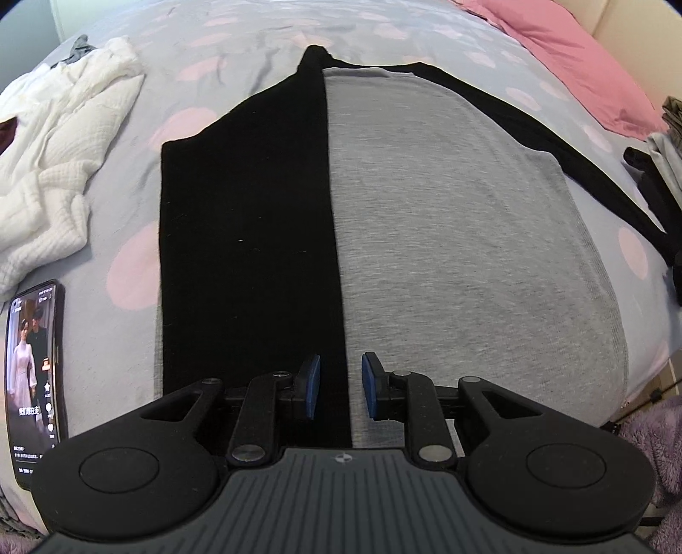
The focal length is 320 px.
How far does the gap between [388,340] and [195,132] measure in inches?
10.11

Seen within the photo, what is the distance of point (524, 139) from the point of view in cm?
32.8

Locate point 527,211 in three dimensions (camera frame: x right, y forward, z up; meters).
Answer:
(0.178, 0.266, 0.070)

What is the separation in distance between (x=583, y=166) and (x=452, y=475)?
0.456 m

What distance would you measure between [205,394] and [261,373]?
0.092m

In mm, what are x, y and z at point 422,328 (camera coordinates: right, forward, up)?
(51, 201, -29)

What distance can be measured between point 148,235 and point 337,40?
433 mm

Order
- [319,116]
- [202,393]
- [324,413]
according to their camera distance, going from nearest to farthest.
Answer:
[202,393], [324,413], [319,116]

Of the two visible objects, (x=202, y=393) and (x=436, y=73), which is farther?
(x=436, y=73)

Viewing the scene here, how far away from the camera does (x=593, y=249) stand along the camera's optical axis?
260mm

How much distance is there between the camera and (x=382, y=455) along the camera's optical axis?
0.060 metres

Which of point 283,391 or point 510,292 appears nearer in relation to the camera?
point 283,391

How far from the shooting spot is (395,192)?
0.250 meters

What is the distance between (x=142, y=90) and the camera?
297mm

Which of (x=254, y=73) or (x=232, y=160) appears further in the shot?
(x=254, y=73)

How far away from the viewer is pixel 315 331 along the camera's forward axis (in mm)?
189

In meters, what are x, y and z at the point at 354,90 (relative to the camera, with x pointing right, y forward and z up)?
(0.012, 0.321, 0.222)

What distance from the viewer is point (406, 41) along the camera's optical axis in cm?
44.6

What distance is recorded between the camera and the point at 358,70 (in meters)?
0.339

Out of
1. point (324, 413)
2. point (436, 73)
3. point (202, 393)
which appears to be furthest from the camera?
point (436, 73)

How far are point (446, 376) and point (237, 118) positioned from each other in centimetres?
26.8

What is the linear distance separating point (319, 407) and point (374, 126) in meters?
0.258

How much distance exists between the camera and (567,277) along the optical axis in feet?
0.782
